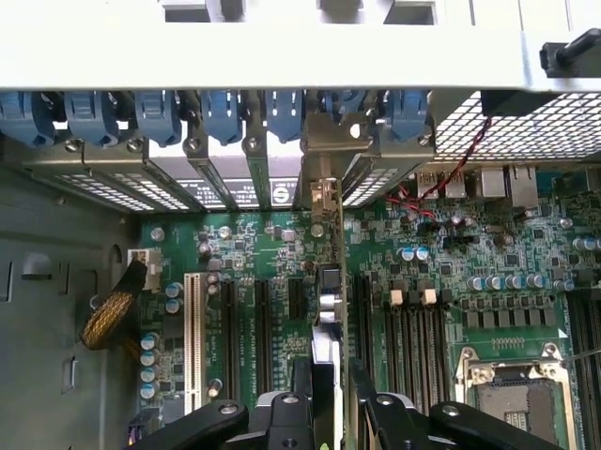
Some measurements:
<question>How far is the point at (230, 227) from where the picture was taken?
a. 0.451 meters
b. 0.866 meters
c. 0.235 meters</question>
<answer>c</answer>
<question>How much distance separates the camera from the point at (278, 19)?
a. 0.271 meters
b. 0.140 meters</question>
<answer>a</answer>
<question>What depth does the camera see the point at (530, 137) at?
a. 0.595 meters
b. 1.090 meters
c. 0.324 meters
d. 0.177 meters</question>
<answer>d</answer>
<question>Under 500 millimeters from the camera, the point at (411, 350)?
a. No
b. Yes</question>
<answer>b</answer>
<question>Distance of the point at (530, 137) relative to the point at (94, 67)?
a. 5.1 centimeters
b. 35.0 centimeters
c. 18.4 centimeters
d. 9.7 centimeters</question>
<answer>c</answer>
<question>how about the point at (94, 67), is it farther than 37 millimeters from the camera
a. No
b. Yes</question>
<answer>b</answer>
